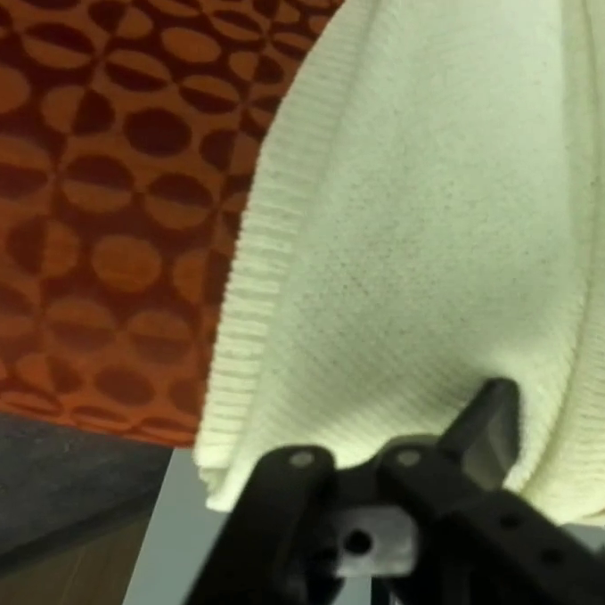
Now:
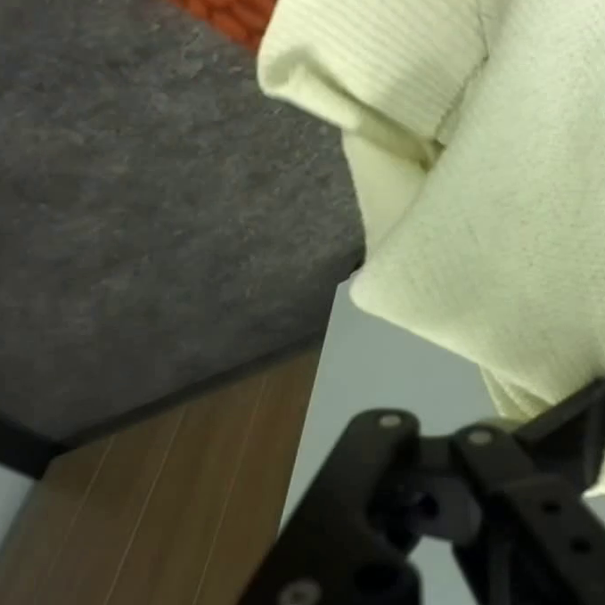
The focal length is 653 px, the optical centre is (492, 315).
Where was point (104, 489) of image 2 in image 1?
out of view
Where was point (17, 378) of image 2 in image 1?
out of view
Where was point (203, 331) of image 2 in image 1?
[6, 496]
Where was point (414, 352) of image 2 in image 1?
hidden
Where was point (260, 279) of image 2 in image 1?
[83, 432]
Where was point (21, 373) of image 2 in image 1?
out of view
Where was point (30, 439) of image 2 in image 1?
out of view
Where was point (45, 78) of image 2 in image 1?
out of view
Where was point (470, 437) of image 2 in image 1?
on the gripper
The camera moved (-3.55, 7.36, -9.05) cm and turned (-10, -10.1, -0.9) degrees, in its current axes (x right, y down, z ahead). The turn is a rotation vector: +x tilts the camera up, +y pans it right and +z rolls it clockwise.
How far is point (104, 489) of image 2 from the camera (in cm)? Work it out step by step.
In image 1: out of view, so can't triangulate
Depth ≈ 183.4 cm
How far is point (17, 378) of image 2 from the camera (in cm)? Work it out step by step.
In image 1: out of view, so can't triangulate
Depth ≈ 207.7 cm
